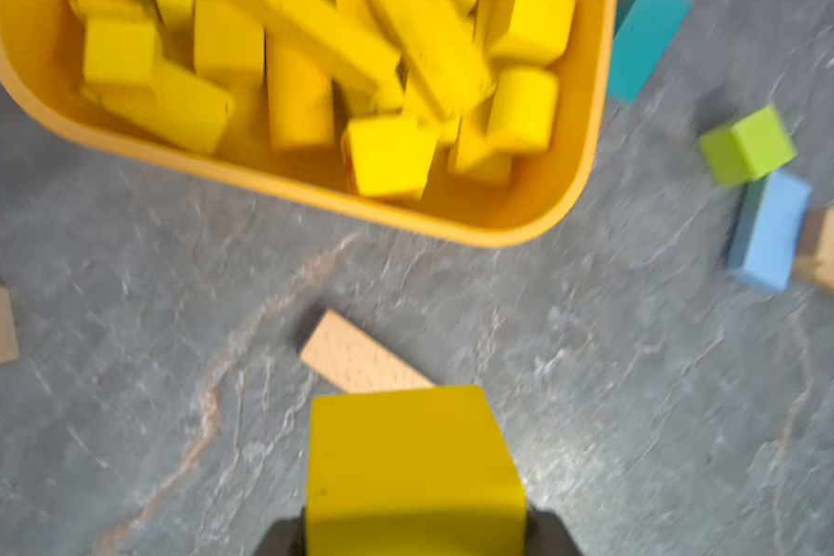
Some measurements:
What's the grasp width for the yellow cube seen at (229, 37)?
Around 3.0 cm
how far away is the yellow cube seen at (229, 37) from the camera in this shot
Around 27.5 cm
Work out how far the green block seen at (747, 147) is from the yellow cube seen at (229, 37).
Around 26.7 cm
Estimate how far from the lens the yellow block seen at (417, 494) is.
Around 8.1 cm
